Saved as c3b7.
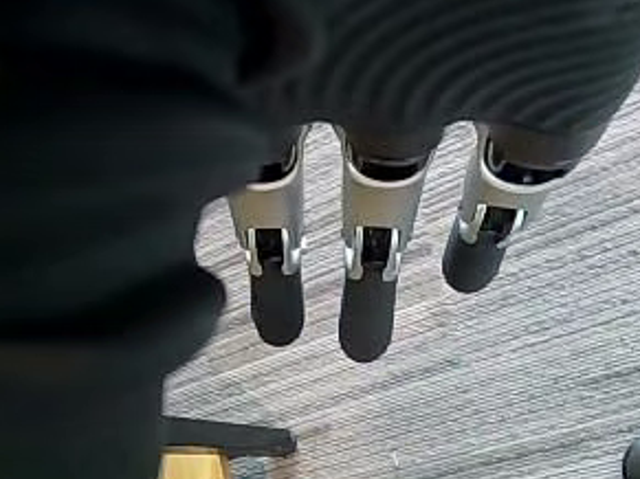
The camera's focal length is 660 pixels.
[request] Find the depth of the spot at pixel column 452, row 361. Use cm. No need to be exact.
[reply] 59 centimetres
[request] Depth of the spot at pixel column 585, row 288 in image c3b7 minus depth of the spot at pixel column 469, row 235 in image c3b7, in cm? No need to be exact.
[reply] 39 centimetres
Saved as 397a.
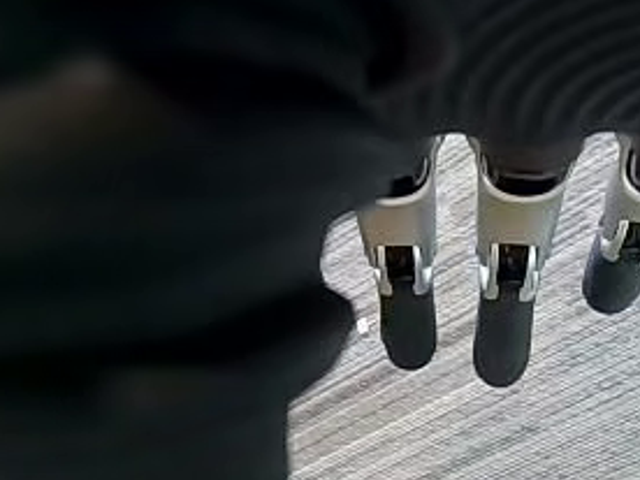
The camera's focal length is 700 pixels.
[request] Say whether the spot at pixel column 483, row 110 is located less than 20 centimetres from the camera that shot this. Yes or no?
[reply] yes
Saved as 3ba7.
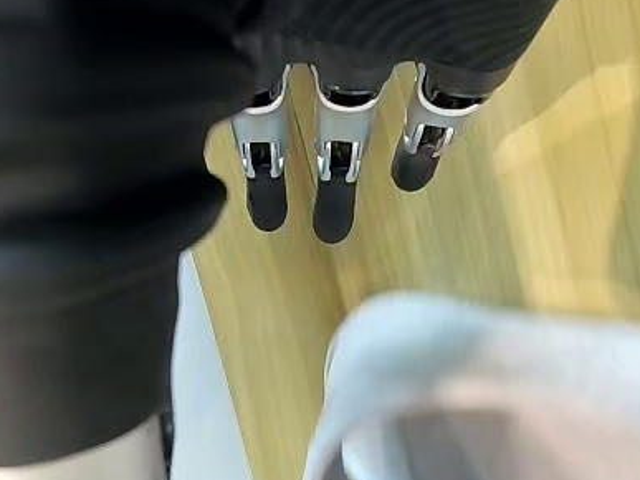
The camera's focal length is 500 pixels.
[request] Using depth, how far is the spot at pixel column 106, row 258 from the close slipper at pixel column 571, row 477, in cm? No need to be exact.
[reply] 13 centimetres
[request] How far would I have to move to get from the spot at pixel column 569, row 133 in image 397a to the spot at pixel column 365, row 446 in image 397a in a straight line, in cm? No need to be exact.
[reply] 61 centimetres
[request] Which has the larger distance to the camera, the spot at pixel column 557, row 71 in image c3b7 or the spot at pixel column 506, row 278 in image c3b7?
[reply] the spot at pixel column 506, row 278 in image c3b7
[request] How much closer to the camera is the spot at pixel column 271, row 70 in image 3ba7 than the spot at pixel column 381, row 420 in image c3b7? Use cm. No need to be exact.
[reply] 53 centimetres
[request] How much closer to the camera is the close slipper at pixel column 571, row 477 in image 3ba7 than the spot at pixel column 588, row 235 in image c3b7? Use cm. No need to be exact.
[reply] 44 centimetres
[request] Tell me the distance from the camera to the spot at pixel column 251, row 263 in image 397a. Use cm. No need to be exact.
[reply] 5 centimetres
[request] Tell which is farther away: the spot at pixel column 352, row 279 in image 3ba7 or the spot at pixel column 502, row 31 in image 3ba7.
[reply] the spot at pixel column 352, row 279 in image 3ba7
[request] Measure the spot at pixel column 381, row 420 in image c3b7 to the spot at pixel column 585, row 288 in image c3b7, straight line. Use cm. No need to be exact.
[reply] 21 centimetres
